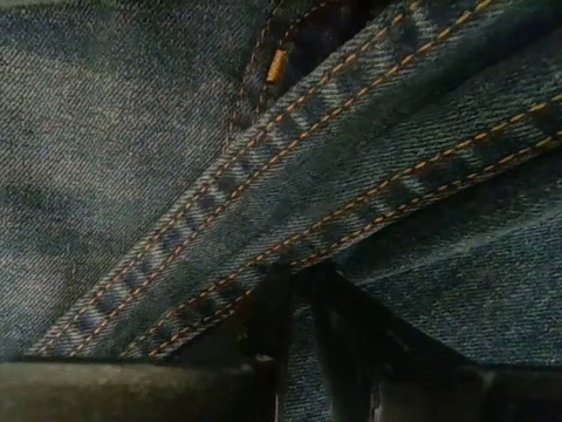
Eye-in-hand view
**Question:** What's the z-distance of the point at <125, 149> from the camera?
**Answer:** 94 mm.

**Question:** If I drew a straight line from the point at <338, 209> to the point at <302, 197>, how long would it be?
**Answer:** approx 9 mm

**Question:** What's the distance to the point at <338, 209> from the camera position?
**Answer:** Somewhere near 92 mm.

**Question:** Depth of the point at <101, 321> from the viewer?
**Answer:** I'd say 96 mm.

